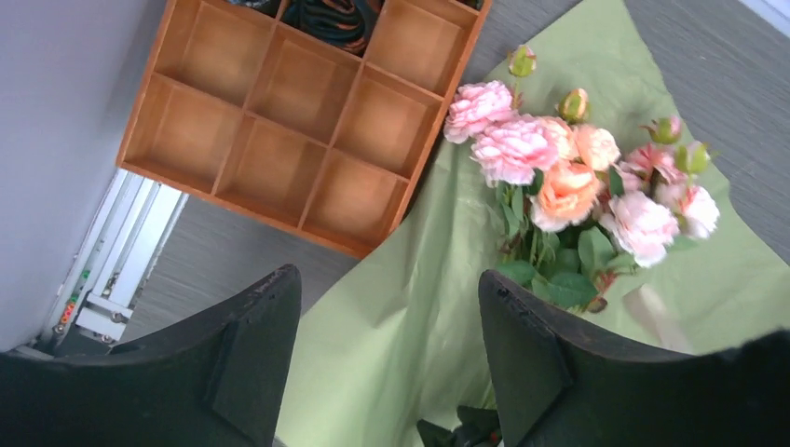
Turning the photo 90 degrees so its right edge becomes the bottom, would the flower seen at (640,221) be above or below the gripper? below
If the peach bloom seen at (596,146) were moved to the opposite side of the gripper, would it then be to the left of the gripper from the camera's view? yes
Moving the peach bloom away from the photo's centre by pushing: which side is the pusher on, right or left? left
